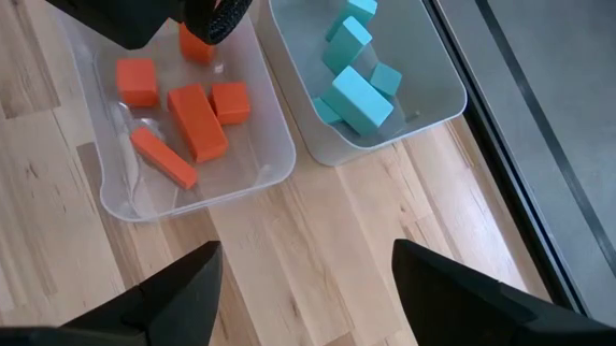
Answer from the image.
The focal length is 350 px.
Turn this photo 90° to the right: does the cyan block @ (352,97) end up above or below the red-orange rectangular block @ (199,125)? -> below
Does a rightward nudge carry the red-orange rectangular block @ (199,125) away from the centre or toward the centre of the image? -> toward the centre
